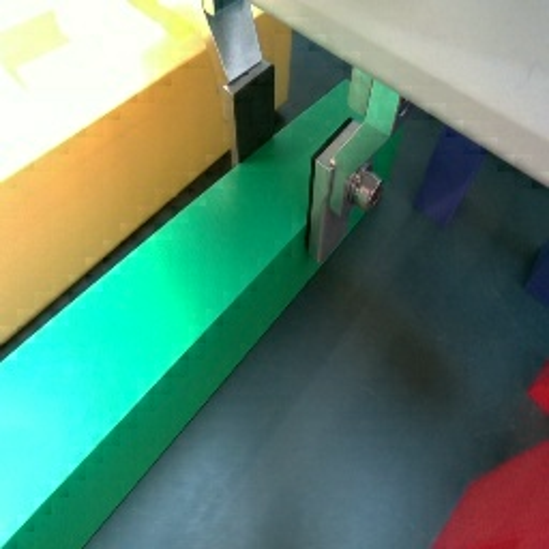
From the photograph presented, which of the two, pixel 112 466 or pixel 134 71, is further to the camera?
pixel 134 71

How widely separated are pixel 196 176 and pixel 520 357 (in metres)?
0.172

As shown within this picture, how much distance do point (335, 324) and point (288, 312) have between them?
0.022 meters

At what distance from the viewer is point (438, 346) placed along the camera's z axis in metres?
0.149

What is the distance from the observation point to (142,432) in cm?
11.3

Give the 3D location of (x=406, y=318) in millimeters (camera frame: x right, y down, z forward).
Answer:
(64, 15, 155)

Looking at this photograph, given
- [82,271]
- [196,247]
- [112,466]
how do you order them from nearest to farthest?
1. [112,466]
2. [196,247]
3. [82,271]

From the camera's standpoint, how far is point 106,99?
13.3cm

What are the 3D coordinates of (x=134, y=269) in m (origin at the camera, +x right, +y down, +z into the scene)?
(-0.050, -0.001, 0.124)

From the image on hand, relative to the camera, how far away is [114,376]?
106 mm

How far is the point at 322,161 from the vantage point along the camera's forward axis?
0.392 ft

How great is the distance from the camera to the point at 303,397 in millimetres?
136

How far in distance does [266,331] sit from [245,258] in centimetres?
3.6

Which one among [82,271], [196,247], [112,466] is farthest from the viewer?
[82,271]

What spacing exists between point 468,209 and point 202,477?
176 millimetres

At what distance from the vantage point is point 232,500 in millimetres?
118

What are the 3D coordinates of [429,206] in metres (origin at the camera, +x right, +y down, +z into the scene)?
(0.088, -0.027, 0.181)

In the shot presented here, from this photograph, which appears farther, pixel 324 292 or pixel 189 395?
pixel 324 292

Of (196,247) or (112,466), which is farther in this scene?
(196,247)

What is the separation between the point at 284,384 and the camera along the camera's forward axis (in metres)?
0.138

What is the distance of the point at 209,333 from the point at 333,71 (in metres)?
0.203

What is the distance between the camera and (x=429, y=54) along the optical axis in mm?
60

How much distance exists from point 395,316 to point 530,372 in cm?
5.9
